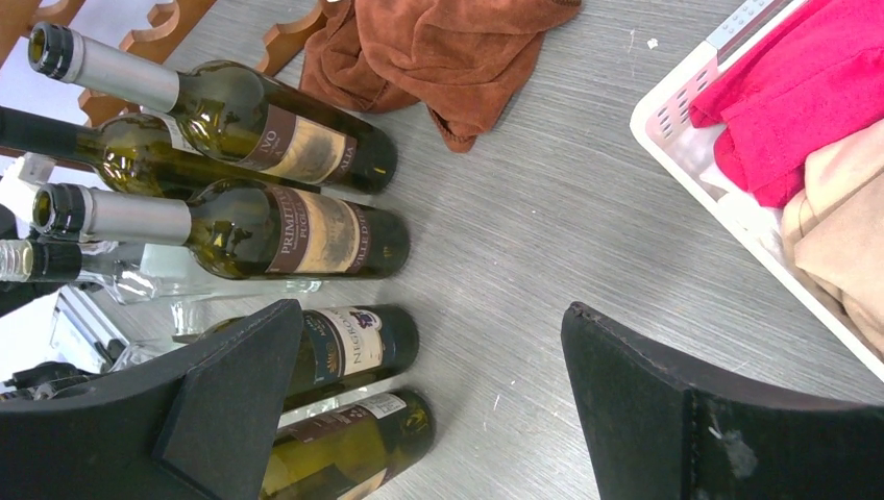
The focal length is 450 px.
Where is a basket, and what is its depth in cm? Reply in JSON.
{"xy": [673, 141], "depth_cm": 33.4}
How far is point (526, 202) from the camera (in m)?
0.40
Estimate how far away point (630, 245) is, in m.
0.36
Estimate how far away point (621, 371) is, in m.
0.10
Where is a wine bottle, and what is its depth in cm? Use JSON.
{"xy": [262, 231], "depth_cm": 30.6}
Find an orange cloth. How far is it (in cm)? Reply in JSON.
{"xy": [443, 52], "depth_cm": 41.2}
